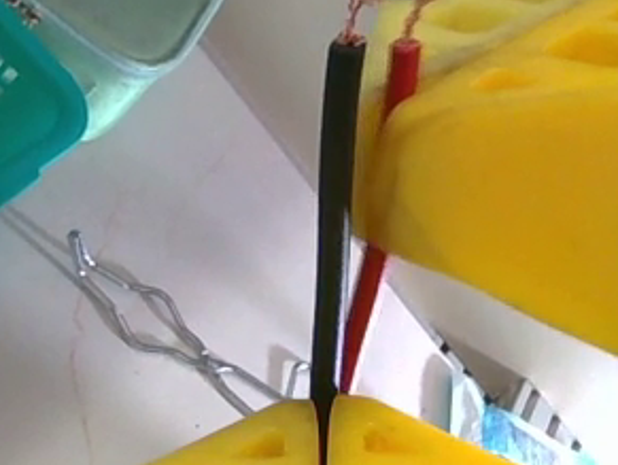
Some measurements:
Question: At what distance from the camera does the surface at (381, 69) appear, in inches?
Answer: 3.5 inches.

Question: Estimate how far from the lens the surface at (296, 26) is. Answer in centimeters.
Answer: 75.3 centimeters.

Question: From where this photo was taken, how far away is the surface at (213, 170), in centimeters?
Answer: 64.7 centimeters.

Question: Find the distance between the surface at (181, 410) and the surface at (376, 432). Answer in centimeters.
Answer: 45.2 centimeters.

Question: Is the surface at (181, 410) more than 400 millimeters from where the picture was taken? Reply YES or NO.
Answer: YES.

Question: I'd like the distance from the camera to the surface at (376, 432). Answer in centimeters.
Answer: 8.5 centimeters.

